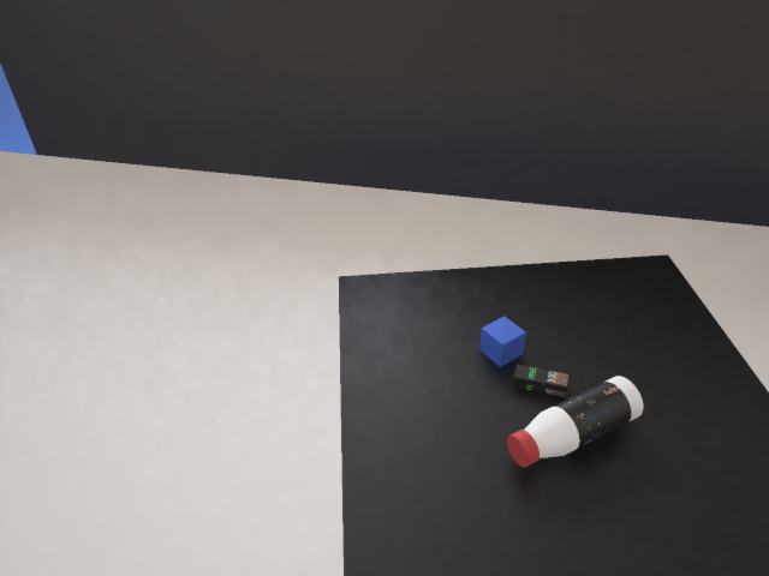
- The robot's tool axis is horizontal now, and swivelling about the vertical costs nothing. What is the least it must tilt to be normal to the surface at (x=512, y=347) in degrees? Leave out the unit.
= 1
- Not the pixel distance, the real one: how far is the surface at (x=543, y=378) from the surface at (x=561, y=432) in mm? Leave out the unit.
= 90
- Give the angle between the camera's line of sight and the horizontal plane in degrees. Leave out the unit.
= 38
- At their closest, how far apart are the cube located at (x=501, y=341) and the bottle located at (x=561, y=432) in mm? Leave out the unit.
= 87
